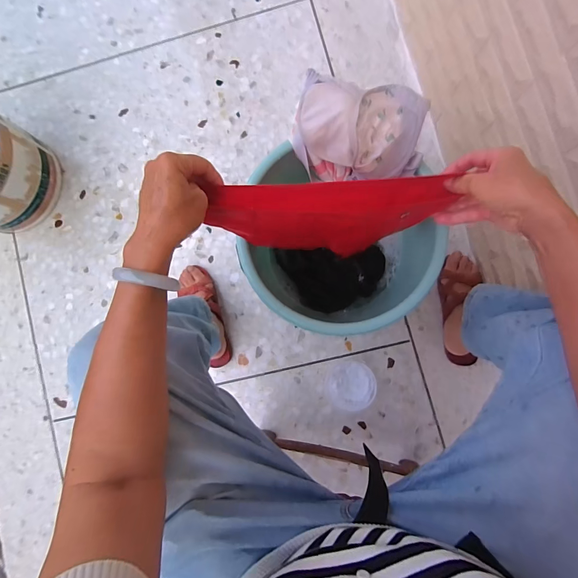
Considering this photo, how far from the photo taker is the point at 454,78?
0.66m

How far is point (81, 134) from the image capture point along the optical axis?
0.86 m

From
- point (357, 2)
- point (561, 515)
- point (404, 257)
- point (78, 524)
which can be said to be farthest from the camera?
point (357, 2)

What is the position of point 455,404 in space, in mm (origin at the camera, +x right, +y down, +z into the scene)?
(388, 268, 755)

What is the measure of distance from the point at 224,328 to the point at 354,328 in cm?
39.4

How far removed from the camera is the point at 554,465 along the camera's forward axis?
12.56 inches

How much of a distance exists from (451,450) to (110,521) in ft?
1.18

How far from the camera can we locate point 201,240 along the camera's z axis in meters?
0.82

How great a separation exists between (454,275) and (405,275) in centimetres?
17.5

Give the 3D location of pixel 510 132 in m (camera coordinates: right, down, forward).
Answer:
(0.374, -0.265, 0.549)

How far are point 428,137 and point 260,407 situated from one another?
77.8 cm

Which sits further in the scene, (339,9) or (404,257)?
(339,9)

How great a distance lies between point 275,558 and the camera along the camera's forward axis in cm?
33.1

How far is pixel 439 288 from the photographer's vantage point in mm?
753

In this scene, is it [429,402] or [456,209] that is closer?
[456,209]

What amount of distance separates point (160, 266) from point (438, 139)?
30.19 inches

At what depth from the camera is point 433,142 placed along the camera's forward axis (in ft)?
2.62

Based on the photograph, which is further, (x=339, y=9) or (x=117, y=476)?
(x=339, y=9)

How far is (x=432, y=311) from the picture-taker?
0.77 meters

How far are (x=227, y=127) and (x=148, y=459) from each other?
2.602ft

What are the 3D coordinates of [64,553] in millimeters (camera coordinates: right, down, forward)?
(-162, 191, 235)

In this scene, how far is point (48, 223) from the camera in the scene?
0.86 meters

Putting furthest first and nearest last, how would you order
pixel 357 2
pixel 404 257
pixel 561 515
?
pixel 357 2 > pixel 404 257 > pixel 561 515
